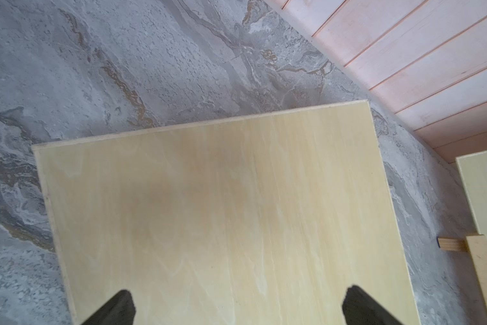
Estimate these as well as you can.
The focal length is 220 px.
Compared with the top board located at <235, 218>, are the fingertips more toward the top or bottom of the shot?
bottom
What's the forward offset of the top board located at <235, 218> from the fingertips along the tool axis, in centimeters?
~7.9 cm
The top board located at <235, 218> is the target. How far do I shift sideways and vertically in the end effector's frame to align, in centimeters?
0.4 cm to the left, 2.2 cm down
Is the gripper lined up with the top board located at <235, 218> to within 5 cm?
yes
